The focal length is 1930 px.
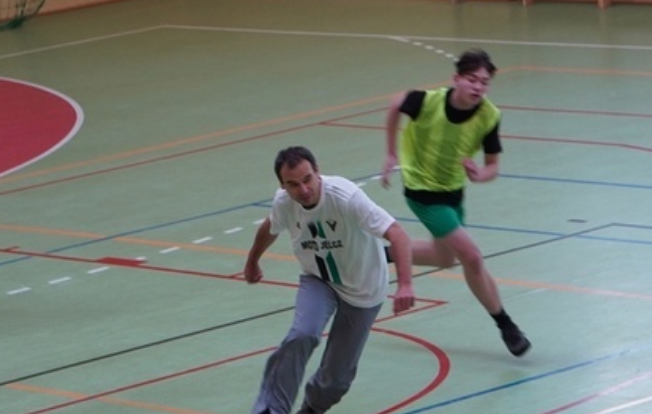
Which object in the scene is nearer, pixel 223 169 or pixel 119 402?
pixel 119 402

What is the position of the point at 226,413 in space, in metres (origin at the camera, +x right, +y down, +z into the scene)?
(-0.49, 1.01, 9.46)

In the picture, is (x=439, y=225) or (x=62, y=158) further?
(x=62, y=158)

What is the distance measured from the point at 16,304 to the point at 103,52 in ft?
35.8

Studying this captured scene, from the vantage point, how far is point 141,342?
10877 millimetres

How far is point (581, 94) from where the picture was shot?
17.3m

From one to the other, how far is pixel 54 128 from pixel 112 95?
1614 millimetres

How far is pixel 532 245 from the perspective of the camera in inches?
484

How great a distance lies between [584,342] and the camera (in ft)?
33.1

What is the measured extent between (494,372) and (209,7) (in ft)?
54.6

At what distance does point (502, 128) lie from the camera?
16.1m

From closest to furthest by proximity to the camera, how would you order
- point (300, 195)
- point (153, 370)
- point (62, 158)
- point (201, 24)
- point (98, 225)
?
point (300, 195) → point (153, 370) → point (98, 225) → point (62, 158) → point (201, 24)

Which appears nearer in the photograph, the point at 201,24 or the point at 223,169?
the point at 223,169

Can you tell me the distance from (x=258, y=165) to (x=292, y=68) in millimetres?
4737

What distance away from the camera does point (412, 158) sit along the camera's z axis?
33.9 ft

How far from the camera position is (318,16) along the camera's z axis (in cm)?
2390

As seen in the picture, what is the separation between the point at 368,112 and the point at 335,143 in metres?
1.30

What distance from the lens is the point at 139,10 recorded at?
2620 cm

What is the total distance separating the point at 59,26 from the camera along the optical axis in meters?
25.4

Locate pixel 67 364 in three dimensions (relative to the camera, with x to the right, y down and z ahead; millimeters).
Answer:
(-1432, 869, 10631)

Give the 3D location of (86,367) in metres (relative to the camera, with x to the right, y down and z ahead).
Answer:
(-1.31, 0.88, 10.53)

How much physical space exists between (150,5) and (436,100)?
16778 mm

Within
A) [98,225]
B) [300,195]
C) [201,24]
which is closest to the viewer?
[300,195]
